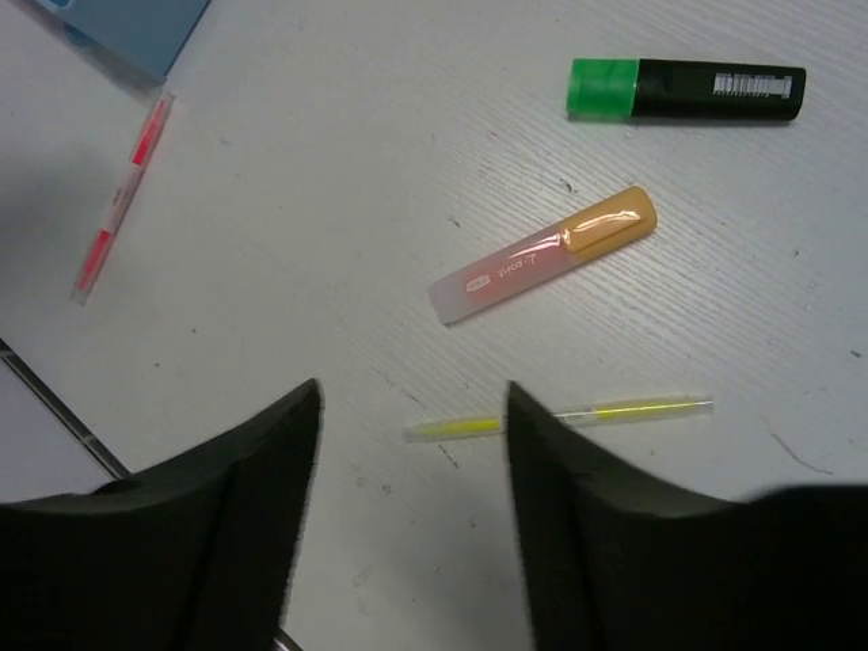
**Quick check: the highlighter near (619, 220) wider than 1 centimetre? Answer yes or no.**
yes

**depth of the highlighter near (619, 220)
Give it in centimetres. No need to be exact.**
~25 centimetres

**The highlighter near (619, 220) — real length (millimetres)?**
~118 millimetres

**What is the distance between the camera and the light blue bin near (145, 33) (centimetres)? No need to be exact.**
~32 centimetres

